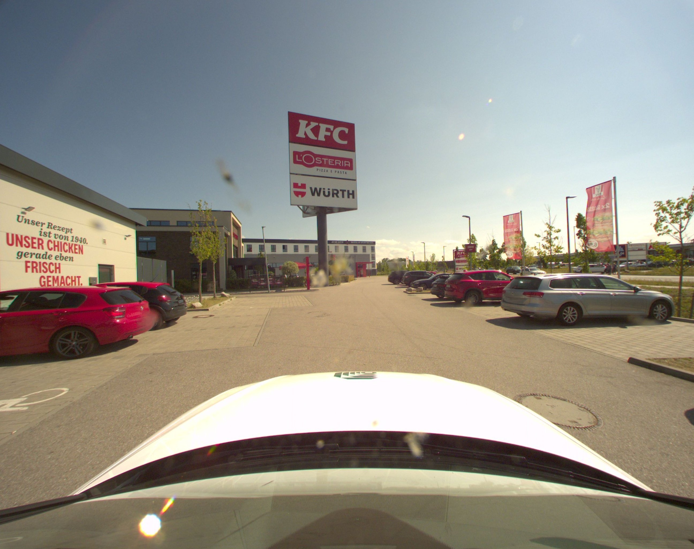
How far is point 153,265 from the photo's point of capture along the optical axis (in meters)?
19.7

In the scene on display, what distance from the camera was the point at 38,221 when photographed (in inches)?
411

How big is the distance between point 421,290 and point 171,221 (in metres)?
29.5

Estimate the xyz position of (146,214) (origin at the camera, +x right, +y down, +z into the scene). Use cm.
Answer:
(-2364, -665, 2992)

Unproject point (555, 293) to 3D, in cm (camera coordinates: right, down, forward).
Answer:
(572, 58, 728)

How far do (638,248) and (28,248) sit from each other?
6997cm

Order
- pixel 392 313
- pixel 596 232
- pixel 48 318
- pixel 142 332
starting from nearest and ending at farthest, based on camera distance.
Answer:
pixel 48 318 < pixel 142 332 < pixel 392 313 < pixel 596 232

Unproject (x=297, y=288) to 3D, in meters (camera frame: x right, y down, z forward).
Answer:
(-6.14, 1.70, 29.28)

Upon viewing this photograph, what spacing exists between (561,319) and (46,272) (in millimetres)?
18781

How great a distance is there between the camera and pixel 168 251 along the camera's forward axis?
2733 cm

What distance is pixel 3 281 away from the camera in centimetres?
902

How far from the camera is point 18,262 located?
9.56 m

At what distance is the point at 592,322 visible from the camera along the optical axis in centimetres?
768

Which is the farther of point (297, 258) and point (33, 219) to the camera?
point (297, 258)

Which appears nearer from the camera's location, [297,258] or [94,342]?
[94,342]

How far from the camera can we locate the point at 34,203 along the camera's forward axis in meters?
10.3

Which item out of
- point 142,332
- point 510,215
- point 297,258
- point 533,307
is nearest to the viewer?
point 142,332

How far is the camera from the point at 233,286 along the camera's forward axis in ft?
95.4

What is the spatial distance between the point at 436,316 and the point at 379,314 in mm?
2134

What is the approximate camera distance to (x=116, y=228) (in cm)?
1534

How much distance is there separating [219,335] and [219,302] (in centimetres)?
966

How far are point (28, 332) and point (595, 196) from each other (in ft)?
78.2

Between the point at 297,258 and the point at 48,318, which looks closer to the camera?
the point at 48,318
